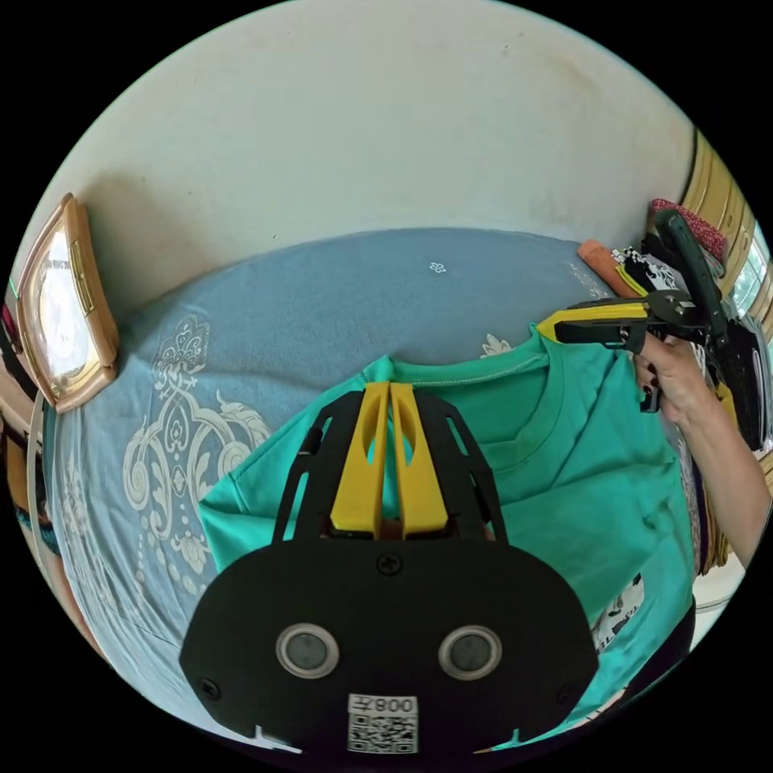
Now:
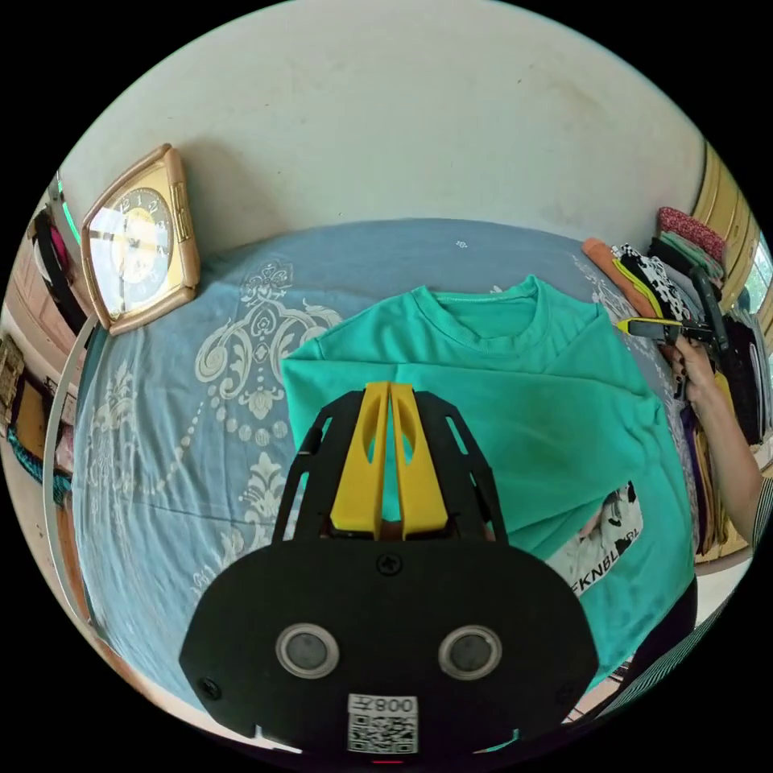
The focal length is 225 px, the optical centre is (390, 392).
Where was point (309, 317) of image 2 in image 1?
[225, 424]
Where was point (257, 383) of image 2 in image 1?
[183, 526]
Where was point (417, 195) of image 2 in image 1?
[373, 200]
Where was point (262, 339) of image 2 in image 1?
[177, 458]
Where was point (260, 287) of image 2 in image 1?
[170, 369]
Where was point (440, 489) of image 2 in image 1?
on the gripper
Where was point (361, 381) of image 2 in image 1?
hidden
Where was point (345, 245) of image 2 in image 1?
[275, 286]
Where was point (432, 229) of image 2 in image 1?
[396, 247]
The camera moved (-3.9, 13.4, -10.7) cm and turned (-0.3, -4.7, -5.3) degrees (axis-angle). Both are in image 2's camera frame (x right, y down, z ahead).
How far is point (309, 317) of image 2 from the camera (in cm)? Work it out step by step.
Match in image 1: (225, 424)
Lens distortion: too large to triangulate
Estimated depth ~ 32.7 cm
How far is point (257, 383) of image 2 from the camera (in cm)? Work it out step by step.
Match in image 1: (183, 526)
Lens distortion: too large to triangulate
Estimated depth ~ 27.9 cm
